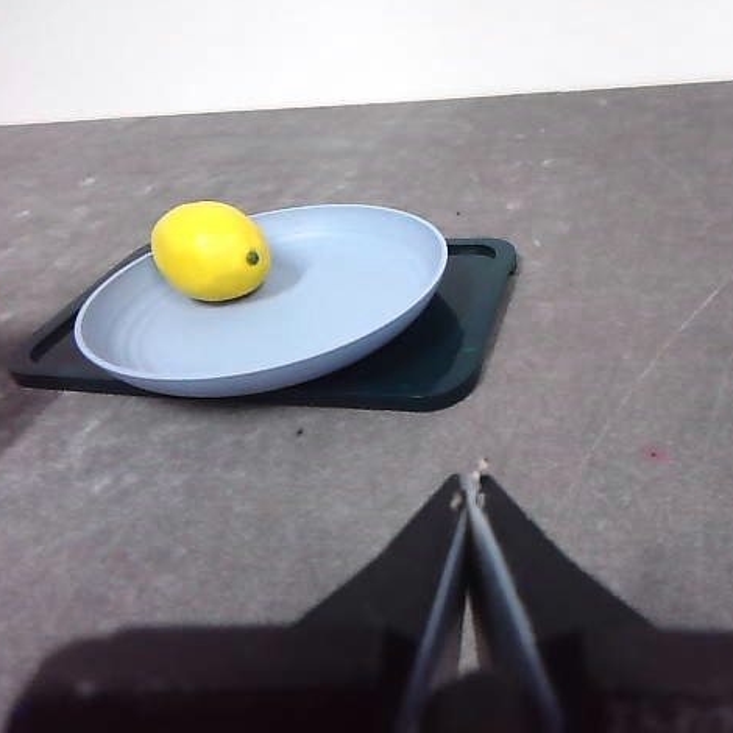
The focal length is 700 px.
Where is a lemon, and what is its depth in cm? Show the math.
Pixel: (209, 248)
Edge pixels: (152, 251), (267, 251)
Size in pixels = 267 - 152 = 115 px
Physical size ≈ 6.3 cm
Distance from the camera = focal length * physical size / size in pixels = 700 * 6.3 / 115 = 38.3 cm
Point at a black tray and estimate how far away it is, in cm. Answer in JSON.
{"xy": [428, 367], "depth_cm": 34.6}
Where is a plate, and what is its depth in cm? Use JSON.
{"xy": [354, 273], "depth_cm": 42.2}
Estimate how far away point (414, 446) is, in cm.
31.0
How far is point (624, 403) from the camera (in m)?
0.32
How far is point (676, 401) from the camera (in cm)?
31.3
